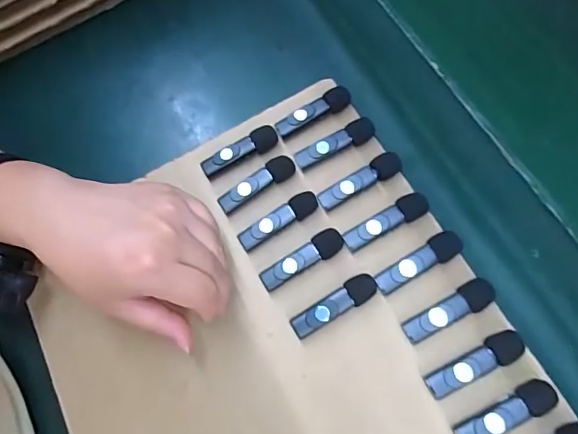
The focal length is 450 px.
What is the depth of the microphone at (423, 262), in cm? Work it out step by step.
Edges: (378, 288), (459, 237)
Actual span across the view ≈ 6.7 cm
Apparent span = √((459 − 378)² + (288 − 237)²) = 96 px
Distance from the camera = focal length × actual span / apparent span = 450 × 6.7 / 96 = 31.4 cm
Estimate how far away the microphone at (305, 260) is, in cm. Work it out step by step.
Edges: (262, 281), (341, 235)
Actual span across the view ≈ 6.7 cm
Apparent span = √((341 − 262)² + (281 − 235)²) = 91 px
Distance from the camera = focal length × actual span / apparent span = 450 × 6.7 / 91 = 33.1 cm
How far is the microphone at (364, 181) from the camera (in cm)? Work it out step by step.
Edges: (319, 203), (399, 158)
Actual span across the view ≈ 6.9 cm
Apparent span = √((399 − 319)² + (203 − 158)²) = 92 px
Distance from the camera = focal length × actual span / apparent span = 450 × 6.9 / 92 = 33.8 cm
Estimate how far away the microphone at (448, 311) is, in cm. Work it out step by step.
Edges: (407, 337), (492, 286)
Actual span across the view ≈ 6.7 cm
Apparent span = √((492 − 407)² + (337 − 286)²) = 99 px
Distance from the camera = focal length × actual span / apparent span = 450 × 6.7 / 99 = 30.5 cm
